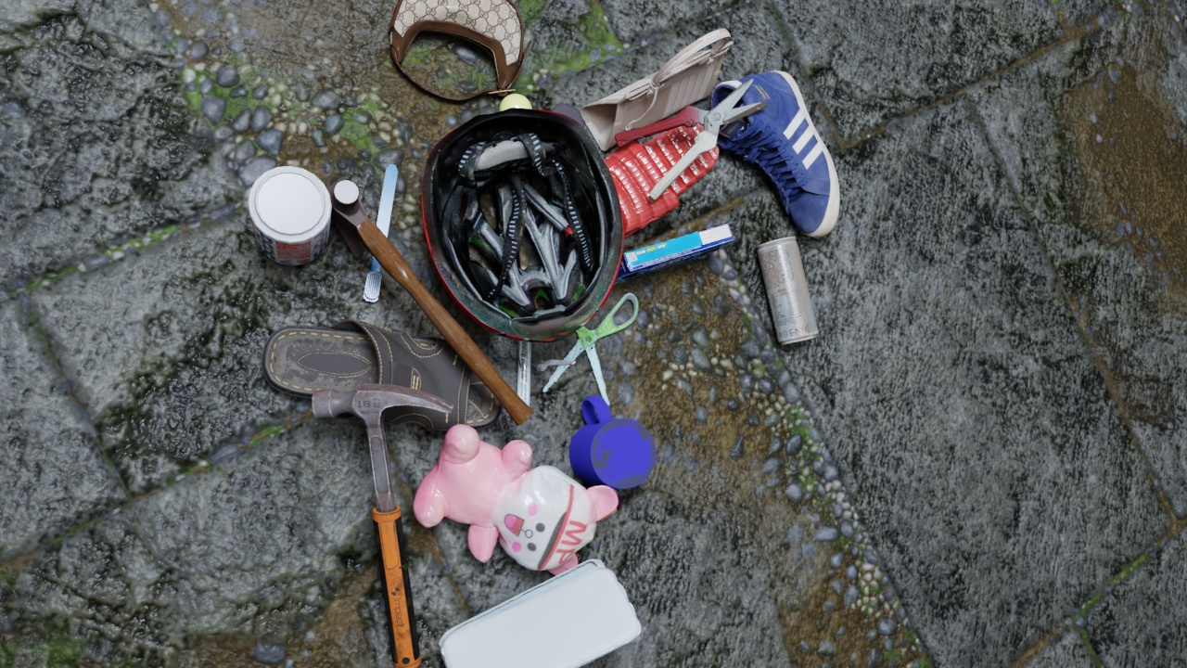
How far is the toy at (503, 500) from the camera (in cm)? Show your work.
Edge pixels: (438, 458), (592, 540)
Physical size parallel to the image plane ~ 19.6 cm
Size in the image = sqrt((592 - 438)**2 + (540 - 458)**2) = 174 px
Focal length ~ 850 px
Distance = focal length * physical size / size in the image = 850 * 19.6 / 174 = 95.7 cm
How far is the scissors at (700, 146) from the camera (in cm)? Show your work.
Edge pixels: (752, 81), (650, 199)
Physical size parallel to the image plane ~ 19.2 cm
Size in the image = sqrt((752 - 650)**2 + (199 - 81)**2) = 156 px
Distance = focal length * physical size / size in the image = 850 * 19.2 / 156 = 104.6 cm
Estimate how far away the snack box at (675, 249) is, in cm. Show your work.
Edge pixels: (620, 268), (733, 234)
Physical size parallel to the image plane ~ 14.6 cm
Size in the image = sqrt((733 - 620)**2 + (268 - 234)**2) = 118 px
Distance = focal length * physical size / size in the image = 850 * 14.6 / 118 = 105.2 cm
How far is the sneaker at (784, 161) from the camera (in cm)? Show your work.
Edge pixels: (742, 78), (818, 237)
Physical size parallel to the image plane ~ 22.8 cm
Size in the image = sqrt((818 - 742)**2 + (237 - 78)**2) = 176 px
Distance = focal length * physical size / size in the image = 850 * 22.8 / 176 = 110.1 cm
